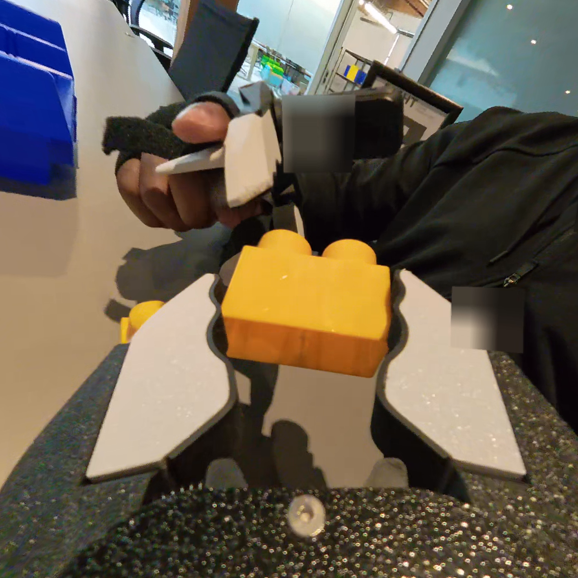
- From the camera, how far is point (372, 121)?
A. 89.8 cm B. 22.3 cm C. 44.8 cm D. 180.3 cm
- B. 22.3 cm
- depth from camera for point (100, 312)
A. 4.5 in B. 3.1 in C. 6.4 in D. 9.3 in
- D. 9.3 in
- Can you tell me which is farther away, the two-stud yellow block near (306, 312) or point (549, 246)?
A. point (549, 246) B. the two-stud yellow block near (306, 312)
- A. point (549, 246)
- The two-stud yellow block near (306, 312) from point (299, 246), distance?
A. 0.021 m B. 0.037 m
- B. 0.037 m
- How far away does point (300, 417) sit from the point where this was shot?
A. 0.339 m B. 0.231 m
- B. 0.231 m
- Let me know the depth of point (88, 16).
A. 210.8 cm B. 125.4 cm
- B. 125.4 cm
